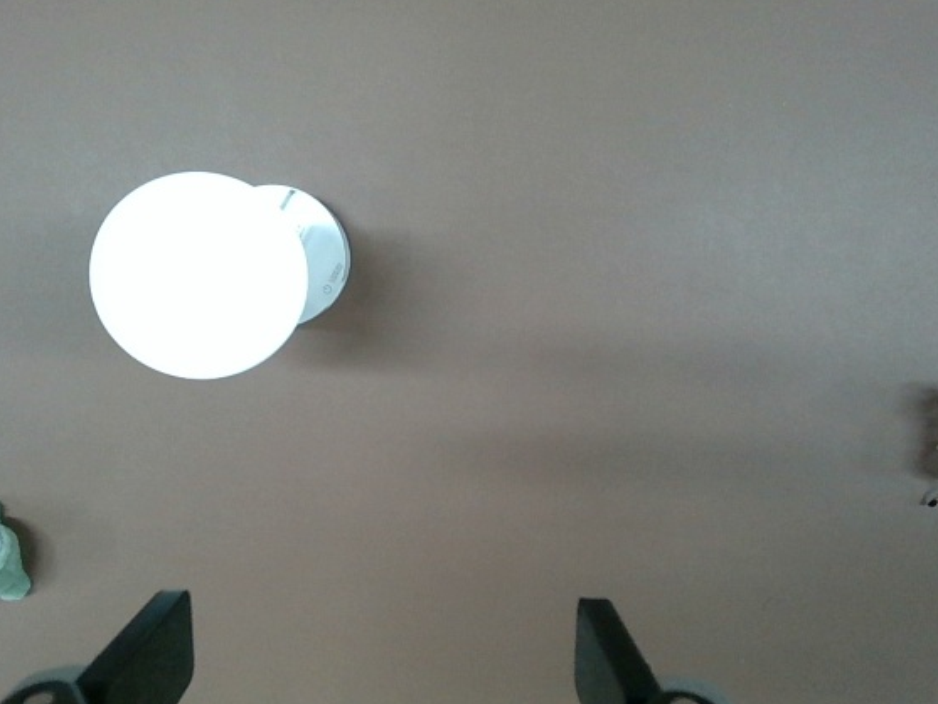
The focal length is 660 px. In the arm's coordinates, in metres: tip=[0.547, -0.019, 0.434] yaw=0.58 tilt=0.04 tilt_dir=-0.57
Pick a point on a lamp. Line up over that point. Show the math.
Lamp: pixel (209, 263)
Spot straight below the gripper: (408, 398)
Gap right in the image ~ -0.102 m
Gap up in the image ~ 0.109 m
Image right, in the arm's axes = (cos(yaw), sin(yaw)) = (cos(0.58), sin(0.58)) = (0.836, 0.548)
Image up, in the arm's axes = (-sin(yaw), cos(yaw)) = (-0.548, 0.836)
Move = gap right * image right + gap up * image up = -0.102 * (0.836, 0.548) + 0.109 * (-0.548, 0.836) = (-0.145, 0.035) m
New position = tip + move = (0.547, -0.019) + (-0.145, 0.035) = (0.402, 0.016) m
Distance to move = sqrt((-0.145)**2 + 0.035**2) = 0.149 m
Lined up before the move (within 0.02 m)? 0.149 >= 0.02, so no
